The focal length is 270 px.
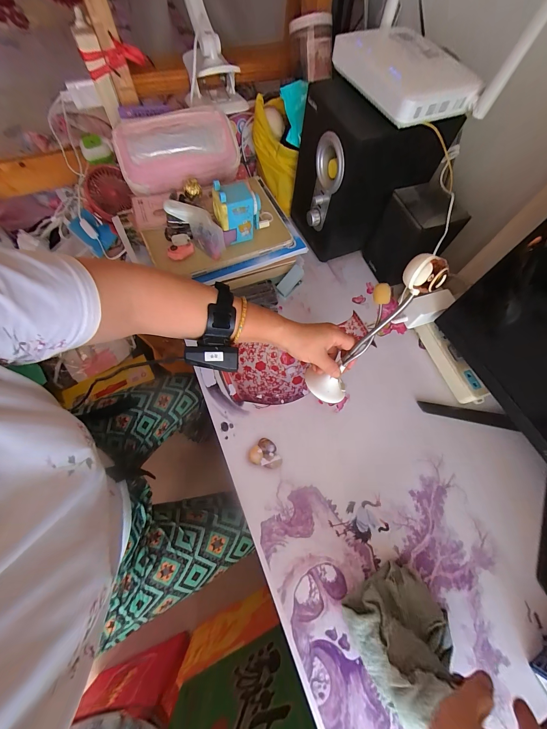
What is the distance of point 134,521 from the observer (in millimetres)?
451

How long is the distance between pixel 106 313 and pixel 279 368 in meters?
0.272

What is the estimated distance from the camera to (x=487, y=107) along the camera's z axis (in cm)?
35.4

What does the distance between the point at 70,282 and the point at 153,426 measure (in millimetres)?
443

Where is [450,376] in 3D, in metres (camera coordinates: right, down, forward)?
(0.304, 0.020, 0.466)

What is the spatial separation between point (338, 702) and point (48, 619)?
337mm

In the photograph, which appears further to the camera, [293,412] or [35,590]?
[293,412]

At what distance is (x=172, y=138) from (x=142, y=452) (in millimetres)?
627

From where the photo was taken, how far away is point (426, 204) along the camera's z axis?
449 millimetres

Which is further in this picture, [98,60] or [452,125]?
[98,60]

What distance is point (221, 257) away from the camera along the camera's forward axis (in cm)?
46.2

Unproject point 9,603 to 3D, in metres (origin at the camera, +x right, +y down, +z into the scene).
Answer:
(-0.173, 0.157, 0.178)

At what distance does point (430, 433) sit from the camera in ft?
1.458

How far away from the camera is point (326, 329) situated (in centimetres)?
37.5

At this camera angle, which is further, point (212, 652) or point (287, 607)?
point (212, 652)

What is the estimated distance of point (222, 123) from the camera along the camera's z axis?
0.492 metres

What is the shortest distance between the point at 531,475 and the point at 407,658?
0.322 m

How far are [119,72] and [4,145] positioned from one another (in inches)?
38.79

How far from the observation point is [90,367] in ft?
3.118

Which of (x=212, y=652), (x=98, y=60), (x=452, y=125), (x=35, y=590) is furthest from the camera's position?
(x=212, y=652)

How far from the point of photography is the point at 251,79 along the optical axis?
61.0cm

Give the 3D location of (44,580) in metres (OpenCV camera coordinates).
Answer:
(-0.172, 0.163, 0.204)

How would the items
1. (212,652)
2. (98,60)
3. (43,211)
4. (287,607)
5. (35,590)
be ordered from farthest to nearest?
(43,211) > (212,652) > (98,60) > (287,607) > (35,590)
